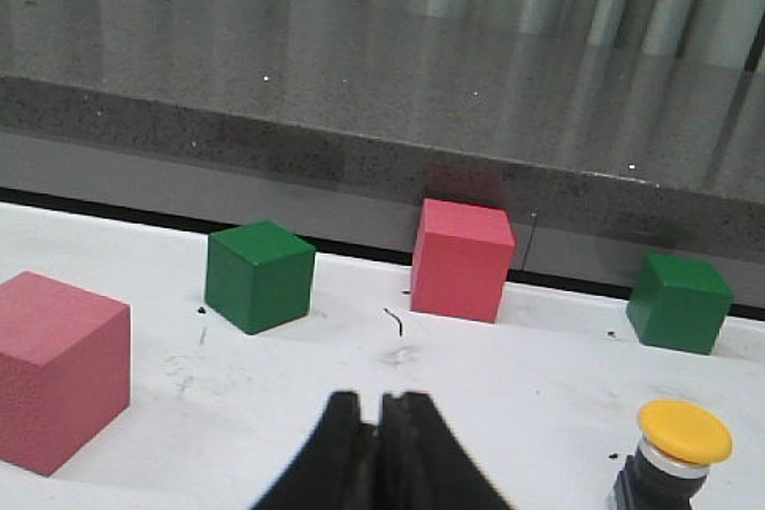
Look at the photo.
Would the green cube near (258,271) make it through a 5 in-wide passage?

yes

